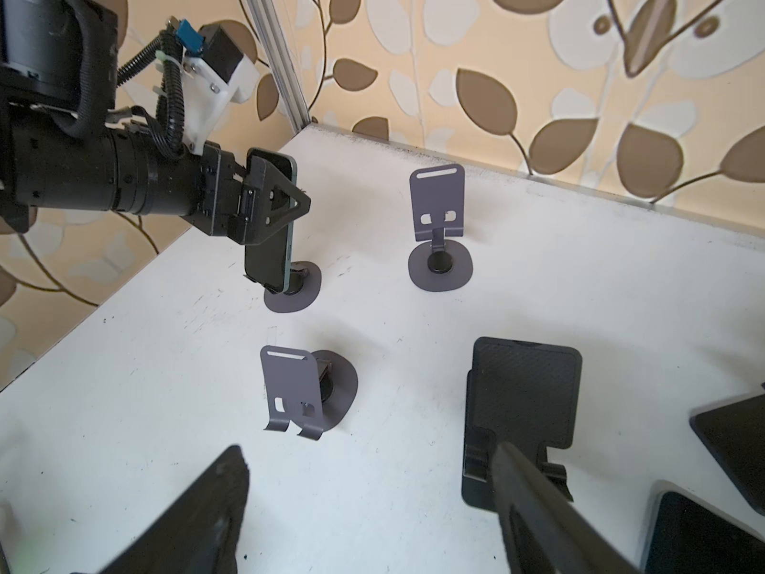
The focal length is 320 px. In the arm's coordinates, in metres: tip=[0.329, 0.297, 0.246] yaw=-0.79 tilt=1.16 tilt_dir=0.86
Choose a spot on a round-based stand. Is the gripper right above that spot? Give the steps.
Round-based stand: pixel (437, 271)
Going straight down, the gripper lands at: (415, 524)
Gap right in the image: about 0.053 m
Gap up in the image: about 0.249 m
Image right, in the arm's axes = (cos(yaw), sin(yaw)) = (cos(-0.79), sin(-0.79)) = (0.704, -0.710)
Image up, in the arm's axes = (-sin(yaw), cos(yaw)) = (0.710, 0.704)
Move = gap right * image right + gap up * image up = 0.053 * (0.704, -0.710) + 0.249 * (0.710, 0.704) = (0.214, 0.138) m
Goal = tip + move = (0.329, 0.297) + (0.214, 0.138) = (0.543, 0.435) m
Distance to move = sqrt(0.214^2 + 0.138^2) = 0.255 m
Lined up (within 0.02 m)? 0.255 >= 0.02, so no
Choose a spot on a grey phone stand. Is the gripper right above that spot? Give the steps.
Grey phone stand: pixel (309, 381)
Going straight down, the gripper lands at: (415, 524)
Gap right in the image: about -0.082 m
Gap up in the image: about 0.096 m
Image right, in the arm's axes = (cos(yaw), sin(yaw)) = (cos(-0.79), sin(-0.79)) = (0.704, -0.710)
Image up, in the arm's axes = (-sin(yaw), cos(yaw)) = (0.710, 0.704)
Move = gap right * image right + gap up * image up = -0.082 * (0.704, -0.710) + 0.096 * (0.710, 0.704) = (0.010, 0.126) m
Goal = tip + move = (0.329, 0.297) + (0.010, 0.126) = (0.339, 0.423) m
Distance to move = sqrt(0.010^2 + 0.126^2) = 0.126 m
Lined up (within 0.02 m)? 0.126 >= 0.02, so no
